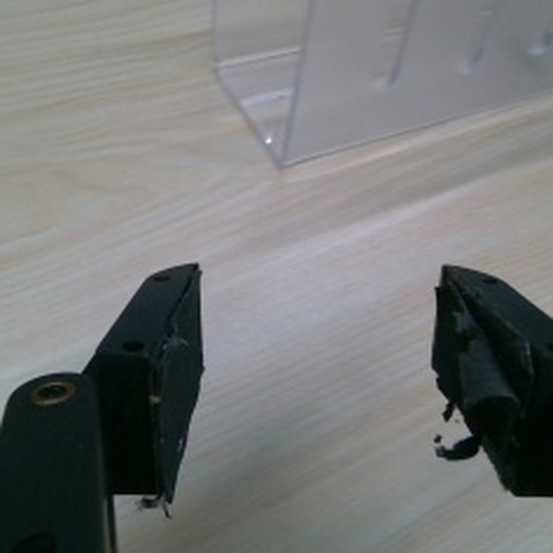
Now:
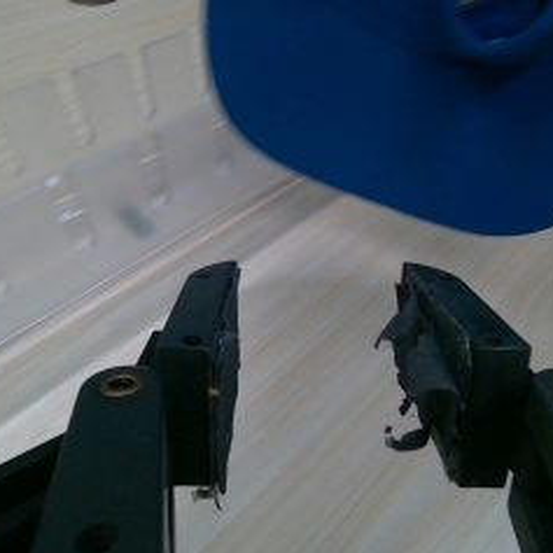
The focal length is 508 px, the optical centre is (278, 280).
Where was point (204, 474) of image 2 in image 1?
on the gripper
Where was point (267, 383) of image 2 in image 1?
out of view
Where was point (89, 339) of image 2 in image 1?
[492, 150]
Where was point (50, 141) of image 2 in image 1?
out of view
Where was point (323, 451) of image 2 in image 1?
out of view
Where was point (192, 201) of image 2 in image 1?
out of view
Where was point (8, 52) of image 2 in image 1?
out of view
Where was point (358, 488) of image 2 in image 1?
out of view
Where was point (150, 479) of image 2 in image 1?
on the gripper
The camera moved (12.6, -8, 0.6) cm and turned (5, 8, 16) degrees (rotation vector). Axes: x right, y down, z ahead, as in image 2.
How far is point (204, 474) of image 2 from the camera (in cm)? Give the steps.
Same point in image 1: it moves with the camera, so can't triangulate
Depth by eye: about 8.0 cm
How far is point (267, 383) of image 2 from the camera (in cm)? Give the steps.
Same point in image 1: out of view, so can't triangulate
Depth by eye: about 21.2 cm
